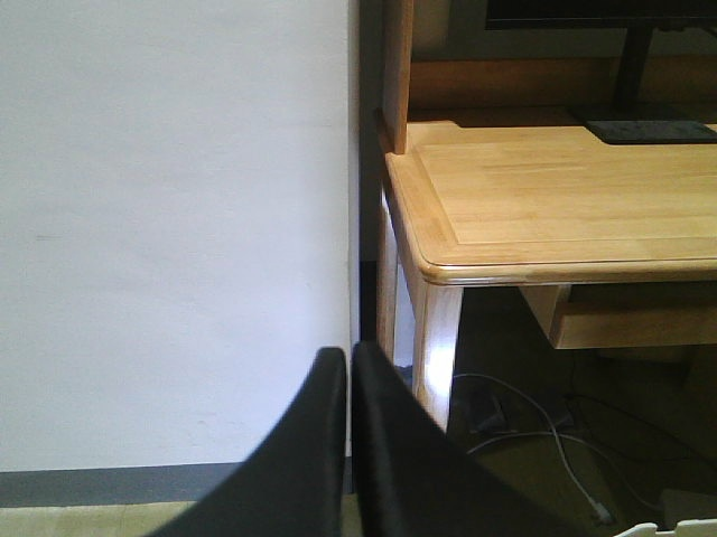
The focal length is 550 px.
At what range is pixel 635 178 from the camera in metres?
0.695

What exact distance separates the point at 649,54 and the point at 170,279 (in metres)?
0.880

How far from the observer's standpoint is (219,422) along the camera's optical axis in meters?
1.014

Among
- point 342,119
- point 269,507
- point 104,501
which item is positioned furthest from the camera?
point 104,501

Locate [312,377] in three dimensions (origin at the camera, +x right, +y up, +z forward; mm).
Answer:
(-6, -24, 101)

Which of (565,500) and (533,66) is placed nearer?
(533,66)

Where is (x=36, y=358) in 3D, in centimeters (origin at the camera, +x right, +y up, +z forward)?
(-51.4, -18.7, 92.7)

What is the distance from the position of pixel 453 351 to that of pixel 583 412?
898 millimetres

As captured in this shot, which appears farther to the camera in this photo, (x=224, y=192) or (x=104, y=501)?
(x=104, y=501)

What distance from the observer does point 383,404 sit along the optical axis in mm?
91

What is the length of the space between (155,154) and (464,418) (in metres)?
0.947

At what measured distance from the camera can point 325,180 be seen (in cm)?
78.8

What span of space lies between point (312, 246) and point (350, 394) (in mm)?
742

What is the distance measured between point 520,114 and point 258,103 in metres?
0.450

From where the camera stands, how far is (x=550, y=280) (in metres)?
0.534

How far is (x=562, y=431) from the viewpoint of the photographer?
4.216ft

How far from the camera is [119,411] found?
38.99 inches

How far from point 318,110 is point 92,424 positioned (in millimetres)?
706

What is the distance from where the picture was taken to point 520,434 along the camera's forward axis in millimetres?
1280

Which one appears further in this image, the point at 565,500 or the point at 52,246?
the point at 565,500

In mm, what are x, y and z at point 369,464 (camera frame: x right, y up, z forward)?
(3, -34, 86)

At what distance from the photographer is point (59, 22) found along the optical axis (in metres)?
0.669

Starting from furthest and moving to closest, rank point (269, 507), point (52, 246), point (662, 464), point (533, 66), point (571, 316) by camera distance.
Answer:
point (662, 464), point (533, 66), point (52, 246), point (571, 316), point (269, 507)
